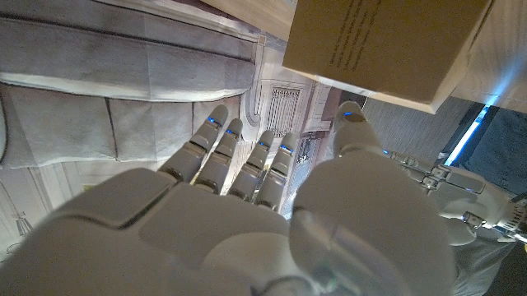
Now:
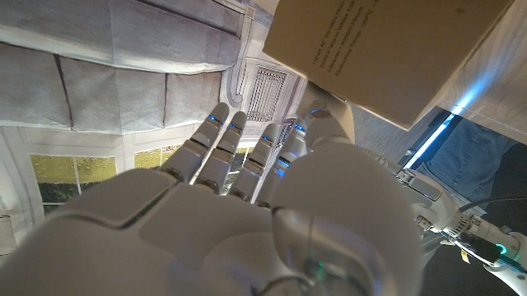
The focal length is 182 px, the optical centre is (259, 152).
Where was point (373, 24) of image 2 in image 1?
[380, 21]
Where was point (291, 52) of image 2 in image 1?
[307, 59]
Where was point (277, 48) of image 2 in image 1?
[296, 59]
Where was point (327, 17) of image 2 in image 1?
[337, 24]
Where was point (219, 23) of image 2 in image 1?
[235, 53]
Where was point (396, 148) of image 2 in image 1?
[426, 152]
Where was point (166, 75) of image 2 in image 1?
[193, 103]
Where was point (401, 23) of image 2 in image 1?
[406, 15]
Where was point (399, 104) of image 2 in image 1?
[417, 83]
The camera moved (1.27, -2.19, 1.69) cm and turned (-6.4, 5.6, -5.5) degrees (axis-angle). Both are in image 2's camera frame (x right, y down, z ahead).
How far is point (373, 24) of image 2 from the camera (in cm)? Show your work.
In image 1: (380, 21)
Lens distortion: small, but non-square pixels can throw off triangulation
Estimated depth ≈ 13.3 cm
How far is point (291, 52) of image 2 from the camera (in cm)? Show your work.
In image 1: (307, 59)
Lens distortion: small, but non-square pixels can throw off triangulation
Estimated depth ≈ 17.4 cm
